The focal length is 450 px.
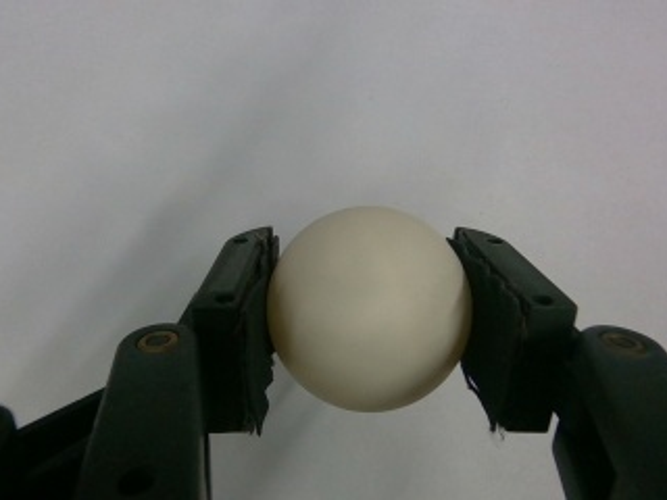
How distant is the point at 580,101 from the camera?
18.2 centimetres

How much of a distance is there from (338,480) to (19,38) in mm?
206

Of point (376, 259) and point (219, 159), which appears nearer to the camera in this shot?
point (376, 259)

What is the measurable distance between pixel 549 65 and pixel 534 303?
15.6 cm

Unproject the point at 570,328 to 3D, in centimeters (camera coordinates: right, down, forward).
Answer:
(3.3, 1.1, 6.4)

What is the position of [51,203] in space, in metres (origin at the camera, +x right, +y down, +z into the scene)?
(-0.105, -0.017, 0.164)

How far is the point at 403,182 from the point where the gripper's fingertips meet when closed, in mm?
70

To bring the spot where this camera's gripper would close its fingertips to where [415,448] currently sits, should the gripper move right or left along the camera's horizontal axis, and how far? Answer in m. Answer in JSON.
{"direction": "right", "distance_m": 0.022}

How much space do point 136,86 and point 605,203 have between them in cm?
18.6

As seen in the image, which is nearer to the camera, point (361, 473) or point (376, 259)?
point (376, 259)

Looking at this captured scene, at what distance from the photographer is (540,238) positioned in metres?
0.17

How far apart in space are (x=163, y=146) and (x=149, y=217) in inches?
1.09

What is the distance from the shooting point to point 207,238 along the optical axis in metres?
0.17

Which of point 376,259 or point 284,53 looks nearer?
point 376,259

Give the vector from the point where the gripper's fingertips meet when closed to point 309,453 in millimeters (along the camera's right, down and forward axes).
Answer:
(-15, 63, 42)

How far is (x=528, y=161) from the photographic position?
17.6 cm

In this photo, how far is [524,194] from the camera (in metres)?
0.17

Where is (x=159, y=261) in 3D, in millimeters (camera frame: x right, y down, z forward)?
(-64, 4, 163)

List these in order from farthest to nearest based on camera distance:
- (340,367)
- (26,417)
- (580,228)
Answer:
(580,228)
(26,417)
(340,367)

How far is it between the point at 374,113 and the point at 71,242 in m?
0.12

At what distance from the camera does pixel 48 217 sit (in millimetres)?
163

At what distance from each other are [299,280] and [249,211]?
0.321 feet

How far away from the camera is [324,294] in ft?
0.23

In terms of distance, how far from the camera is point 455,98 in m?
0.18

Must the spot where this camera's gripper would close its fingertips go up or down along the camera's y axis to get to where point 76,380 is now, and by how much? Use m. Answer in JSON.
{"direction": "down", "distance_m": 0.038}

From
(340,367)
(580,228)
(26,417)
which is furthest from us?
(580,228)

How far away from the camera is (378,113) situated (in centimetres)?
17.6
